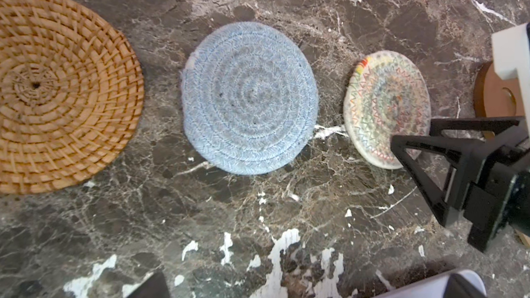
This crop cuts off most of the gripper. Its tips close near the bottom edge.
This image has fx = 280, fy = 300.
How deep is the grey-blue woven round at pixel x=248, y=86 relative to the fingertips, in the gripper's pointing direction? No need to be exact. Approximately 14 cm
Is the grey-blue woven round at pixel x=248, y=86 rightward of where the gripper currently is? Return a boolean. False
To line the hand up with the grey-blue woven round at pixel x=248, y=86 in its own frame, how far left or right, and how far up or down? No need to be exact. Left: 4 cm and up: 2 cm
